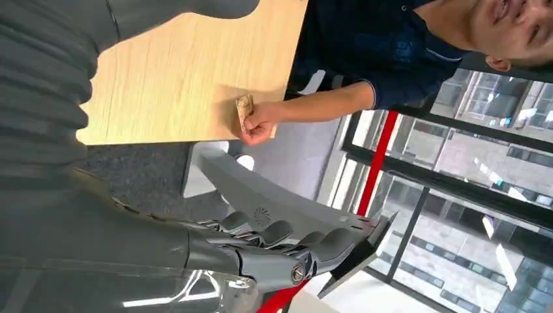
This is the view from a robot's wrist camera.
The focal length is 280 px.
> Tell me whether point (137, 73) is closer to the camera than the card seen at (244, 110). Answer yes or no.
yes
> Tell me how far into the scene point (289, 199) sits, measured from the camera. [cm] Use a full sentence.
Seen from the camera, point (289, 199) lies at a depth of 122.1 cm.
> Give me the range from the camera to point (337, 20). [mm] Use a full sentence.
Seen from the camera, point (337, 20) lies at a depth of 778 mm.
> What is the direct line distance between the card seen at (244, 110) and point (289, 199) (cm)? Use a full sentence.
The direct distance between the card seen at (244, 110) and point (289, 199) works out to 75.4 cm.
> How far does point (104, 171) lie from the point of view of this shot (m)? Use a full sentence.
The distance from the camera to point (104, 171) is 1.130 m.
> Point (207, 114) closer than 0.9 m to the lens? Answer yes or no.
yes
